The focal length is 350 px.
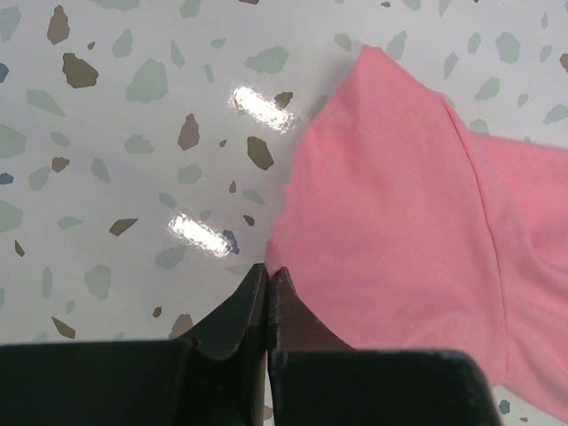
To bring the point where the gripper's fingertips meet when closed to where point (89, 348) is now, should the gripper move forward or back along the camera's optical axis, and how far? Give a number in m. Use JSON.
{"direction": "back", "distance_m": 0.115}

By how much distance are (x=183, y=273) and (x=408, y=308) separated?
13.7 cm

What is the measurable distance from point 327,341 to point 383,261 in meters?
0.14

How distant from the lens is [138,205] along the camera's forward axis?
0.674 ft

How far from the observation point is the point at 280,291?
109 mm

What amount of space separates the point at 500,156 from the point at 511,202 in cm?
2.8

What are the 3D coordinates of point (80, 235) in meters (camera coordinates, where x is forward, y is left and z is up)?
(0.207, 0.127, -0.012)

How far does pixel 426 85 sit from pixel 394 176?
57 mm

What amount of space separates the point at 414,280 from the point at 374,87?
0.370 feet

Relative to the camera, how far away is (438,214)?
0.20m

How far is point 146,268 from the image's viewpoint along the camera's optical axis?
0.688 feet

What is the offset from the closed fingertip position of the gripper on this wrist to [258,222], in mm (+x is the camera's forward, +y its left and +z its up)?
(59, 10, 21)

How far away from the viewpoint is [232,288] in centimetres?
21.1

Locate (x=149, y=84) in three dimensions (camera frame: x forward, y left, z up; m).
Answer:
(0.198, 0.081, 0.076)

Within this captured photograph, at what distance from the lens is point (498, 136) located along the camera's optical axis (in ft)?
0.66

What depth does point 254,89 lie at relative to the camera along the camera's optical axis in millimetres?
199

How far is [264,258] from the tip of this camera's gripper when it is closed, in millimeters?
59

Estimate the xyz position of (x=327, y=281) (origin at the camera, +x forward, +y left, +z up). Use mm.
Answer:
(205, -22, -39)

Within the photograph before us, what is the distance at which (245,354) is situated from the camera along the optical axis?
6.0 centimetres

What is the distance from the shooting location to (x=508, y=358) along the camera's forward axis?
0.21 m

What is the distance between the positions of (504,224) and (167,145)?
7.92 inches

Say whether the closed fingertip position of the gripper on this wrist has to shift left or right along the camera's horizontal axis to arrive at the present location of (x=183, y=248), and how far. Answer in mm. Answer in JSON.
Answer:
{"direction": "left", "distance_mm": 56}
